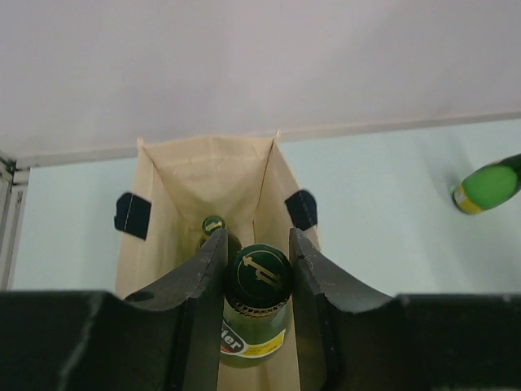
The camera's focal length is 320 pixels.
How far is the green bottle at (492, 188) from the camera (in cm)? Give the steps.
Physical span: about 6.6 cm
Edges: (482, 168), (500, 204)
Apparent span = sqrt((500 - 482)^2 + (204 - 168)^2) = 40 px
Distance from the camera = focal length * physical span / apparent span = 320 * 6.6 / 40 = 52.8 cm
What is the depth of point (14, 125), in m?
0.510
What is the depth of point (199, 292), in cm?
8.1
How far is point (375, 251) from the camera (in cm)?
54.3
